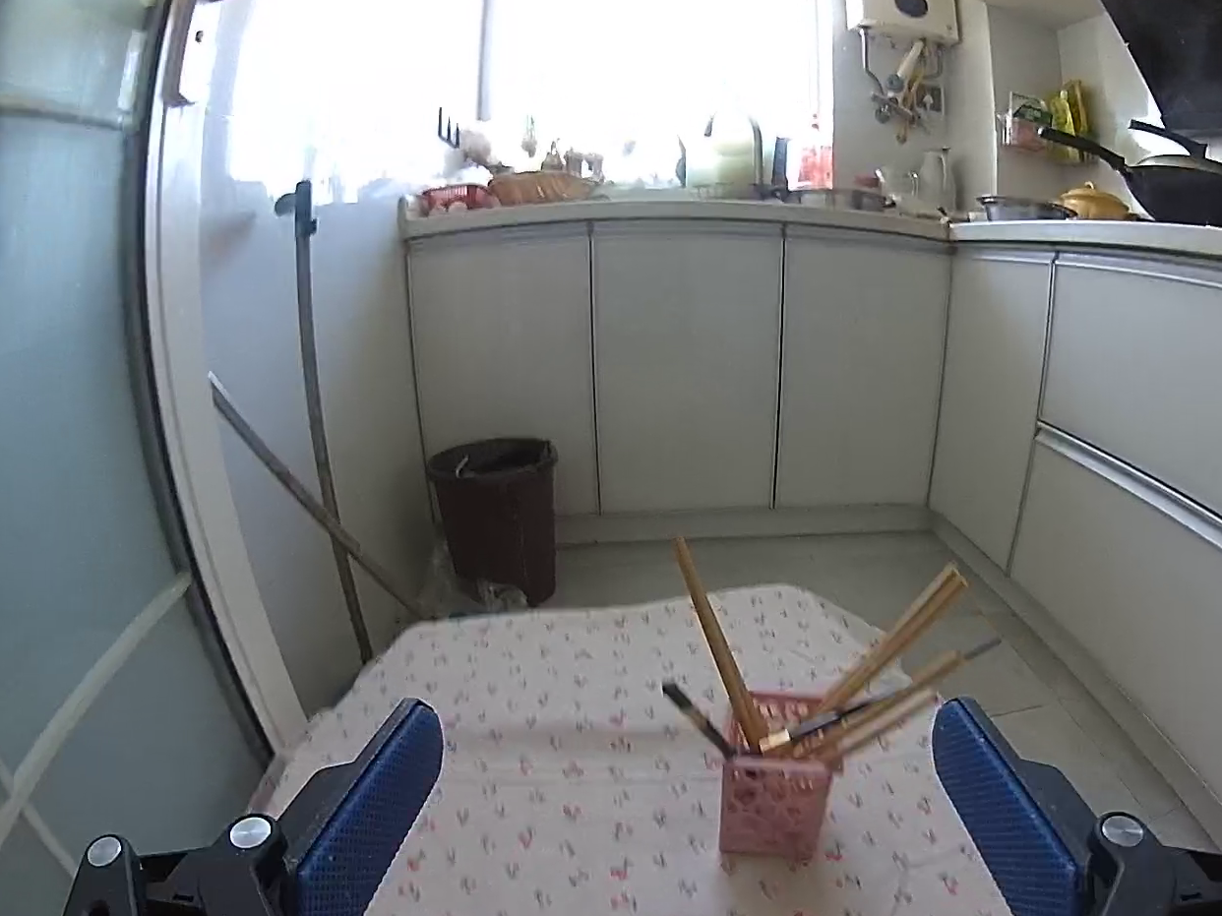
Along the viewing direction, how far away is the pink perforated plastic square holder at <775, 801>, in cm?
About 35.6 cm
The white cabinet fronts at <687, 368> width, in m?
About 0.390 m
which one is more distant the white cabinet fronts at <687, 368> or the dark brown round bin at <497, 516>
The white cabinet fronts
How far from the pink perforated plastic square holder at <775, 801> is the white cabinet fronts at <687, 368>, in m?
About 1.045 m
